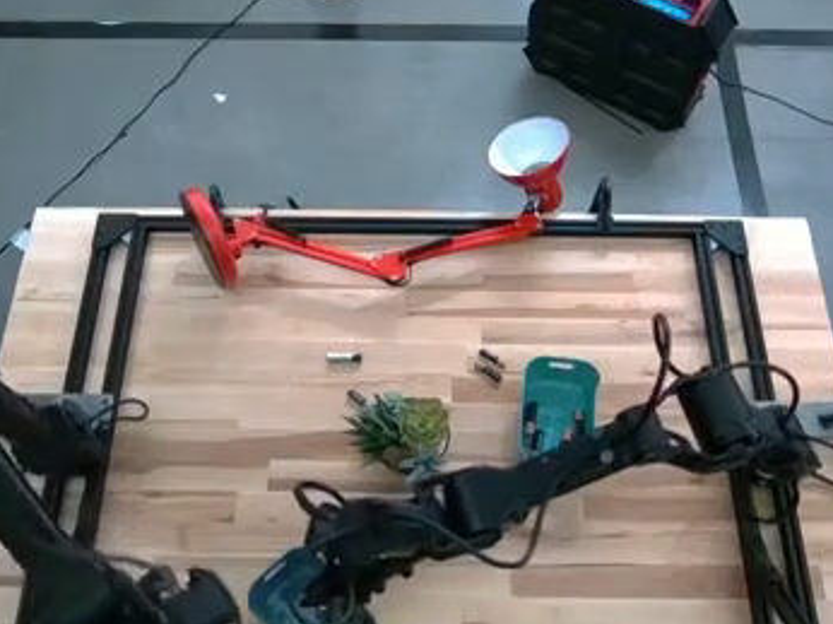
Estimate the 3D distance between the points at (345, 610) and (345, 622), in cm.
1.3
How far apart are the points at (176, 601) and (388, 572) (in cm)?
22.2
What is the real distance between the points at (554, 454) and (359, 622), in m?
0.266
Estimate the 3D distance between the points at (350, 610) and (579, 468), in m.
0.276
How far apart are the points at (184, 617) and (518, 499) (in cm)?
36.2
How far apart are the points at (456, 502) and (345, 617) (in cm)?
16.2
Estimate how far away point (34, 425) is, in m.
0.846
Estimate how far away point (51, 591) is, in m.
0.653
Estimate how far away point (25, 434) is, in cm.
85.0
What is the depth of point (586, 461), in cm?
70.9
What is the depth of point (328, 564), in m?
0.781
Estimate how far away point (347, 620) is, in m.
0.770
